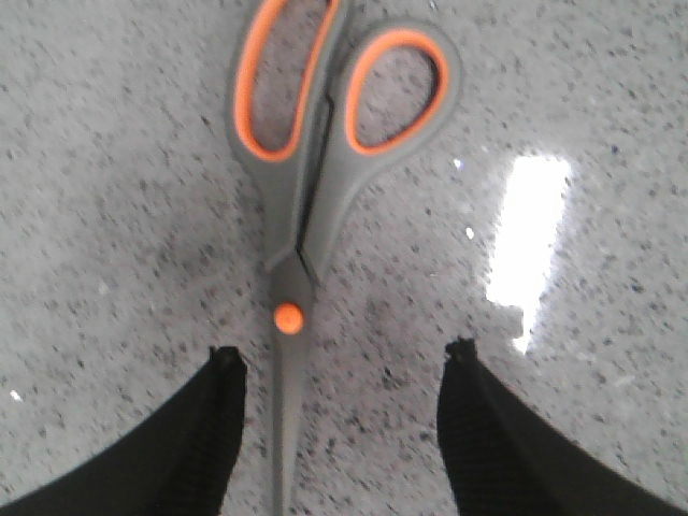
Operator: How far off is the spot at (80, 266) from whoever took this picture?
Robot: ~20.4 centimeters
Operator: Where along the depth axis is the spot at (606, 474), counting from the camera?
Robot: ~7.2 centimeters
Operator: How far is the spot at (220, 192) from me, looking through this camera?
Robot: ~19.8 centimeters
Operator: Please give distance of the spot at (635, 140) from the spot at (606, 474).
Robot: ~14.3 centimeters
